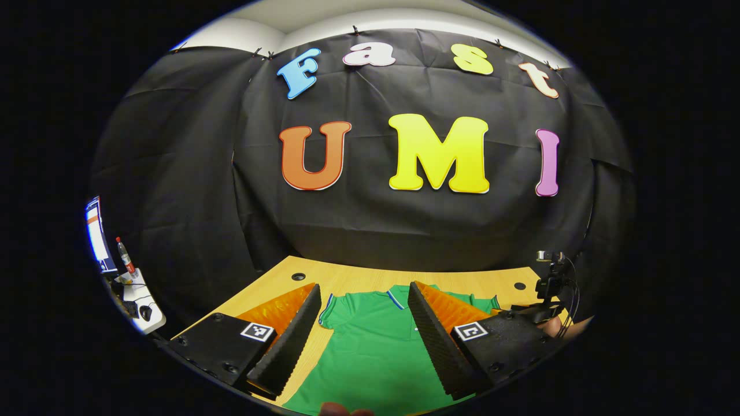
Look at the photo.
Q1. Distance, the surface at x=393, y=234 to the surface at x=395, y=171?
Options: 47.3 centimetres | 24.2 centimetres | 92.6 centimetres
A1. 24.2 centimetres

Q2. How far does the camera sit from the surface at x=283, y=94?
Options: 63.8 centimetres | 137.3 centimetres
A2. 63.8 centimetres

Q3. How far away from the viewer does the surface at x=393, y=234 sit?
Options: 319.9 centimetres | 186.0 centimetres | 62.8 centimetres | 108.1 centimetres
A3. 62.8 centimetres

